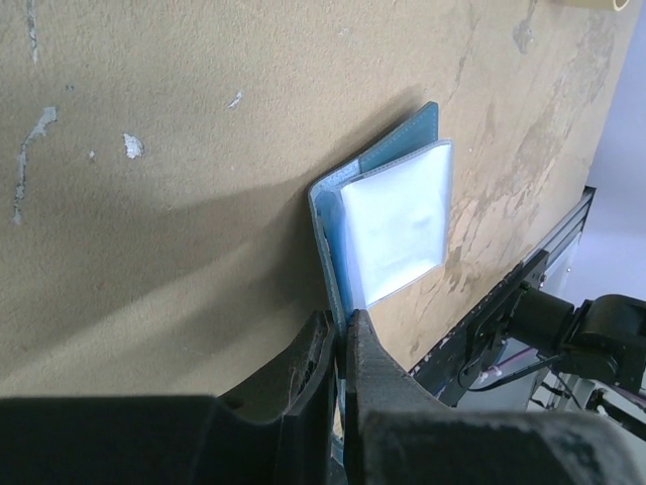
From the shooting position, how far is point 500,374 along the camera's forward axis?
52.6 cm

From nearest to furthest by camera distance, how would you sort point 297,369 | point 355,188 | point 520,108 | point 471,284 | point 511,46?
point 297,369
point 355,188
point 511,46
point 520,108
point 471,284

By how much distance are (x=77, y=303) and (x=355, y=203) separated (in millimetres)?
111

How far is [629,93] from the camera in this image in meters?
0.553

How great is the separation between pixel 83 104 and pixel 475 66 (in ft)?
0.707

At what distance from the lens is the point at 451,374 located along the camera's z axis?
42.1 cm

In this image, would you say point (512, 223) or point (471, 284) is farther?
point (512, 223)

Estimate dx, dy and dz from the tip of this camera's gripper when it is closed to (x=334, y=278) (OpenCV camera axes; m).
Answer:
(-0.002, -0.012, 0.032)

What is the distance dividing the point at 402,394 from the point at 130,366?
11.3 cm

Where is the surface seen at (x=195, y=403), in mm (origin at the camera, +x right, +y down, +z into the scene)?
(-9, 12, 33)

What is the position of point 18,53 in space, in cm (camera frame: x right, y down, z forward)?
(-6.8, -4.2, 10.4)

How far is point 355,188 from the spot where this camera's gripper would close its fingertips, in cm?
6.6

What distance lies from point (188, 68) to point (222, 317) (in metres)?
0.094

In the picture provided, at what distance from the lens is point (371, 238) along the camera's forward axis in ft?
0.680

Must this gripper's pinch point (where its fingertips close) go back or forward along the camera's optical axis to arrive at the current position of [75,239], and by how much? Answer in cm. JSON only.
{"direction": "back", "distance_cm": 2.1}

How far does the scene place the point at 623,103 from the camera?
0.563 meters

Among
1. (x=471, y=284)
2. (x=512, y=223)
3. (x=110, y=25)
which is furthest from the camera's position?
(x=512, y=223)

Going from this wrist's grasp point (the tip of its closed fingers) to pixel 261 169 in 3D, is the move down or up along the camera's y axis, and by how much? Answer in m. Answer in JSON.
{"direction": "up", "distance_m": 0.054}

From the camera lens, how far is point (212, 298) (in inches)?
6.72

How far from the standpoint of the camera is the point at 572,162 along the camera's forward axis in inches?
19.74

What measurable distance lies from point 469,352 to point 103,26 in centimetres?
41.0

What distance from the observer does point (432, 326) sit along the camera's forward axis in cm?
35.2

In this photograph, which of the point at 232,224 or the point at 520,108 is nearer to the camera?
the point at 232,224

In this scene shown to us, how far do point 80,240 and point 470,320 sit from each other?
14.45 inches

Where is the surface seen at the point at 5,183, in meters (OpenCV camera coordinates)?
(-0.076, -0.014, 0.111)

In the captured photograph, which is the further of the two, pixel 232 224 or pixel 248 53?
pixel 232 224

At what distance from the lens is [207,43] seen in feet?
0.437
